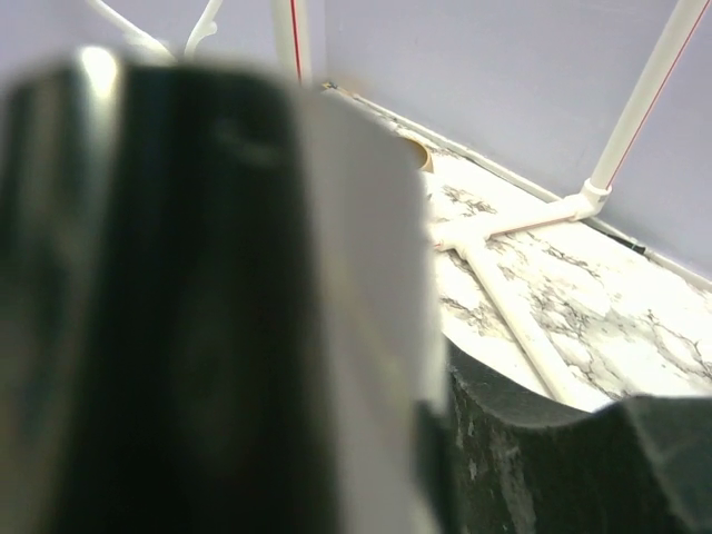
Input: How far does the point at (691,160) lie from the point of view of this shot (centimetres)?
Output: 47.8 centimetres
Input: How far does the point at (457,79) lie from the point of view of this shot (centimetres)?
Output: 65.4 centimetres
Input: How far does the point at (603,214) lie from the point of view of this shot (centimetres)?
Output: 58.3 centimetres
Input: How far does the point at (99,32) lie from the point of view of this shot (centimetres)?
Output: 56.7 centimetres
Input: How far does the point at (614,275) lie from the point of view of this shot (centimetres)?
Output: 52.0 centimetres
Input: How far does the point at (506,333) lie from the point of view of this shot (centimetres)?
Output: 46.1 centimetres
